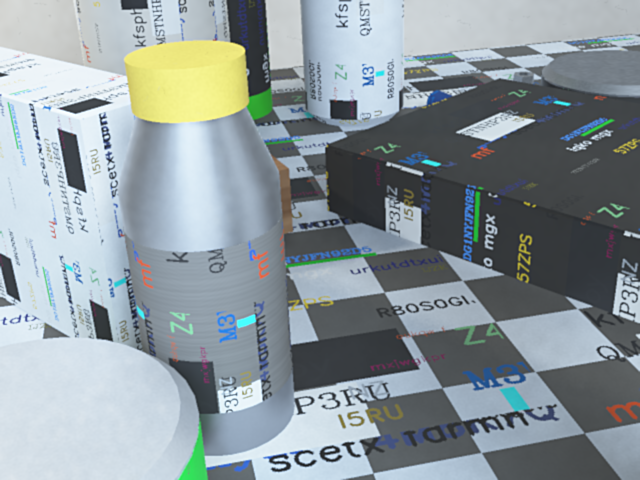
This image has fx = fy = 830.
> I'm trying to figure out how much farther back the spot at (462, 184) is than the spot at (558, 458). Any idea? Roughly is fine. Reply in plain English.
The spot at (462, 184) is 10 cm farther back.
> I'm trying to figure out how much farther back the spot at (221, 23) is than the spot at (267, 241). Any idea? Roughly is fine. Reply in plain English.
The spot at (221, 23) is 20 cm farther back.
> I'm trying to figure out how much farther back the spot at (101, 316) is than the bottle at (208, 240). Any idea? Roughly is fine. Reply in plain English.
The spot at (101, 316) is 7 cm farther back.
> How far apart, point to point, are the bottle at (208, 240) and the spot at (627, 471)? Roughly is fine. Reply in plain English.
Roughly 13 cm.
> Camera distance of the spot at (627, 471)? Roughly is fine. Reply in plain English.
22 cm from the camera.
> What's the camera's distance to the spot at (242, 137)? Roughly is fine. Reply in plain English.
21 cm or so.
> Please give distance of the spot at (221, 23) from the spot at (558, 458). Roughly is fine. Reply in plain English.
~28 cm
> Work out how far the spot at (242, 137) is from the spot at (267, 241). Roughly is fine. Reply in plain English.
Around 3 cm, point to point.
